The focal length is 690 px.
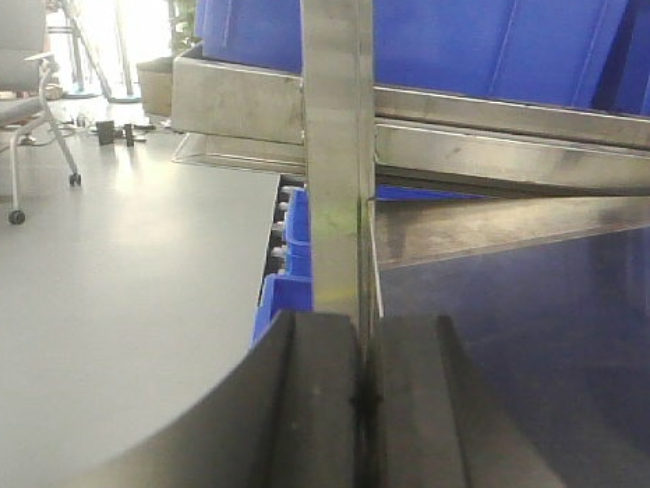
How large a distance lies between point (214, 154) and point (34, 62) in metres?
2.172

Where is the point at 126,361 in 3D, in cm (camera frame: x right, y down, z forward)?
(-46.5, 27.5, 166.0)

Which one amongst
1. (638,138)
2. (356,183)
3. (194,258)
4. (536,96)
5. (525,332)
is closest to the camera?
(525,332)

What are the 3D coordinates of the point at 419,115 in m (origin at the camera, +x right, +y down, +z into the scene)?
(0.090, -0.123, 0.651)

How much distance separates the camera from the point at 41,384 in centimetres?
158.3

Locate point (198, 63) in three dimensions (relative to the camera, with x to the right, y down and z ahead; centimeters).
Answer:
(-11.6, -16.6, 62.7)

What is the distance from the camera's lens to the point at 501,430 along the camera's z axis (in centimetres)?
8.4

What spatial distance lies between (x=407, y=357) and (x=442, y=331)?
10mm

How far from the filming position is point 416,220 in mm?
587

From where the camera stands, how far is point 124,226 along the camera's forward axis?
241.1 centimetres

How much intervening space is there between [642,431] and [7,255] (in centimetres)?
220.0

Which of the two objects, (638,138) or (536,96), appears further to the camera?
(536,96)

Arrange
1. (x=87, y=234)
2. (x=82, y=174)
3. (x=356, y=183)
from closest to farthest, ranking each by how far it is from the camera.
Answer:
1. (x=356, y=183)
2. (x=87, y=234)
3. (x=82, y=174)

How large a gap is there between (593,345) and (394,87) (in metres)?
0.355

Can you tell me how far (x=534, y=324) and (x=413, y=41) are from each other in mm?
374

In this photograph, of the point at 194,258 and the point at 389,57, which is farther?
the point at 194,258

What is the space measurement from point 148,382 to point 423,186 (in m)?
1.119

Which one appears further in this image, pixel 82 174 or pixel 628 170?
pixel 82 174

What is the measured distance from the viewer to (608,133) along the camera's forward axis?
0.668 m

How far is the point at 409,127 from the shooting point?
2.030 feet

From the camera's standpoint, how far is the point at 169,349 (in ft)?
5.617

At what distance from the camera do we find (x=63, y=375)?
1612 mm

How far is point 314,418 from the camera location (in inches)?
3.46
